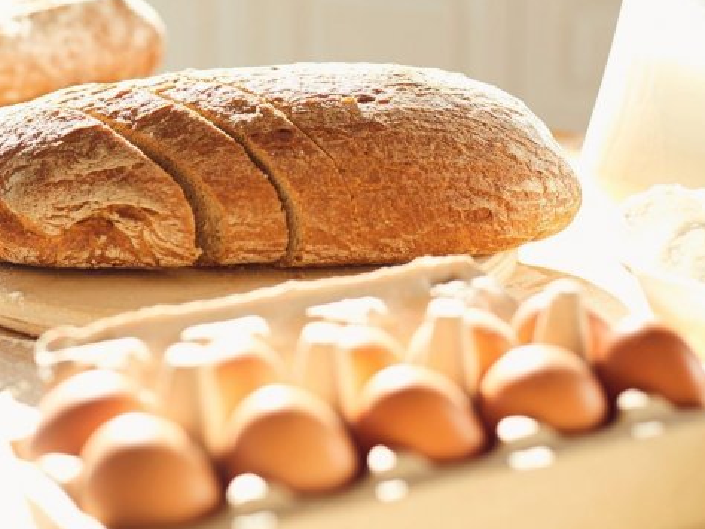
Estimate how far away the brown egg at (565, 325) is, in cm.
67.5
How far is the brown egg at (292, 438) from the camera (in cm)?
58.5
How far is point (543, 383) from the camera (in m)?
0.63
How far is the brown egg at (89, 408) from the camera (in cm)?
60.8
